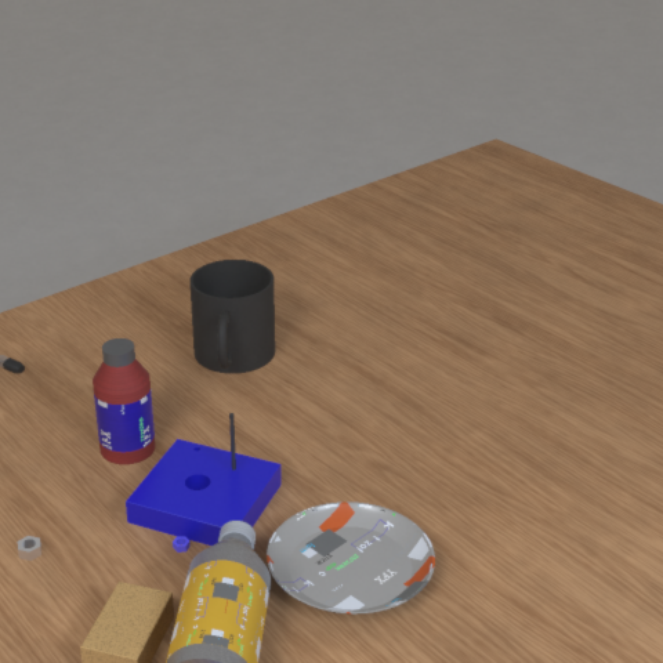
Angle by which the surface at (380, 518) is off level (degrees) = 38 degrees
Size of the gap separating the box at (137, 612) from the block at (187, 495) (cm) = 9 cm
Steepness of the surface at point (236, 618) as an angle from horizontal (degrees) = 31 degrees
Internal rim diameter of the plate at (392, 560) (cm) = 14 cm
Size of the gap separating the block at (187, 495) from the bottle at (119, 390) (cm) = 3 cm
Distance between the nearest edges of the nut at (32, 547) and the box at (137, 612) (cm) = 10 cm
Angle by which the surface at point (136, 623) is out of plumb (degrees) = 90 degrees
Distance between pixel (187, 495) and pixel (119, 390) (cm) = 12 cm
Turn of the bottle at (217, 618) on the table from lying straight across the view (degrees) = 86 degrees
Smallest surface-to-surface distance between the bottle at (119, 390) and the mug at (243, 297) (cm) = 10 cm
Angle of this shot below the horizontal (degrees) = 31 degrees
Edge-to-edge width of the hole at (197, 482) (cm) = 2 cm
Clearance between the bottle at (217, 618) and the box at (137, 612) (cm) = 1 cm
